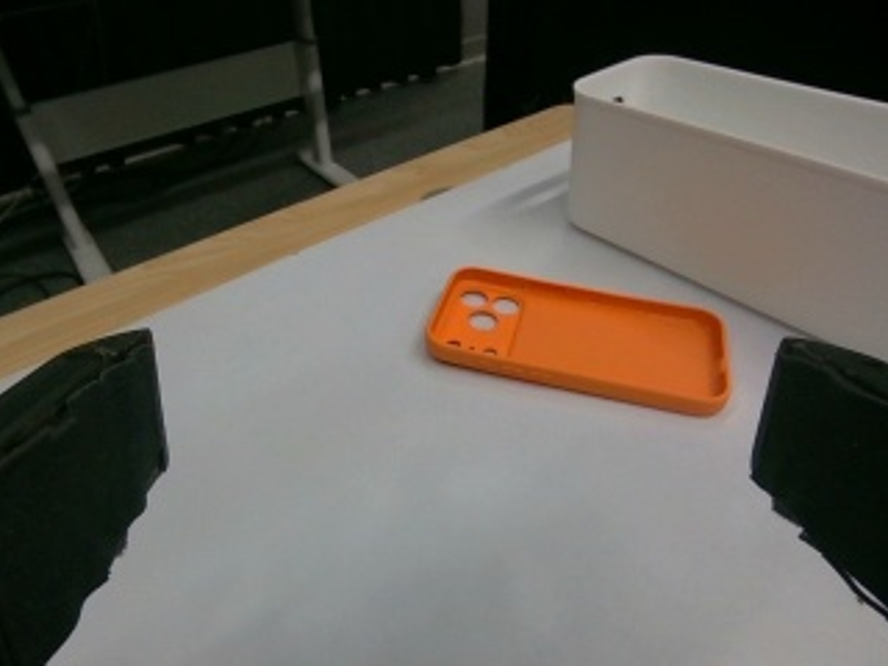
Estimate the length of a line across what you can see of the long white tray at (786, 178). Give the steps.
Real size ≈ 13.6 cm
Edges: (767, 314), (816, 89)
Size in the image = √((816 − 767)² + (314 − 89)²) = 230 px
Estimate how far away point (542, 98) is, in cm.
141.1
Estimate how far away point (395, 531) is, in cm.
24.8
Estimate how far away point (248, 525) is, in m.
0.253
